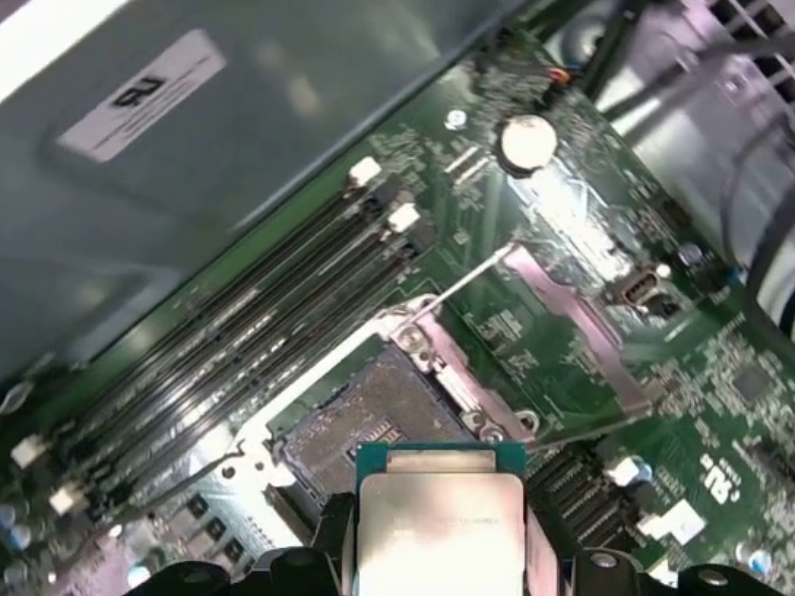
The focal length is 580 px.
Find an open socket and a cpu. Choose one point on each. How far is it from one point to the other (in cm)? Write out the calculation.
Open socket: at (380, 421), depth: about 21.0 cm
Cpu: at (439, 538), depth: about 14.9 cm
Difference across the image: about 2.4 cm
Depth difference = 21.0 - 14.9 = 6.1 cm
Total distance = sqrt(difference across the image^2 + depth difference^2) = sqrt(2.4^2 + 6.1^2) = 6.6 cm
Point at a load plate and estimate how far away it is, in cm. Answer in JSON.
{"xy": [573, 320], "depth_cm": 21.5}
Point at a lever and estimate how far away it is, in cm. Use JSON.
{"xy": [456, 284], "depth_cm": 21.4}
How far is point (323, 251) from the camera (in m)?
0.209
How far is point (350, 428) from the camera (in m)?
0.209
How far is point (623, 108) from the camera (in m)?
0.232
